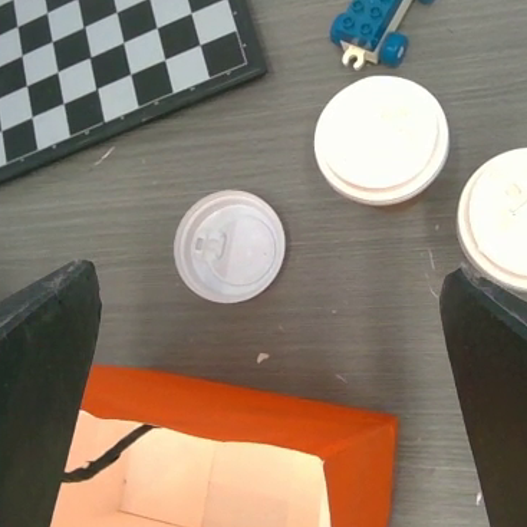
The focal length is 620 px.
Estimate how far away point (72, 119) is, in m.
0.58
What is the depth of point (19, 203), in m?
0.60
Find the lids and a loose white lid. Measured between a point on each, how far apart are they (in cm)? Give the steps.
Lids: at (382, 138), depth ≈ 40.9 cm
Loose white lid: at (230, 246), depth ≈ 51.9 cm
Offset in the image plane ≈ 13.4 cm
Depth offset = 51.9 − 40.9 = 11.0 cm
Distance = √(offset in the image plane² + depth offset²) = √(13.4² + 11.0²) = 17.3 cm
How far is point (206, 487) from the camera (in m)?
0.48
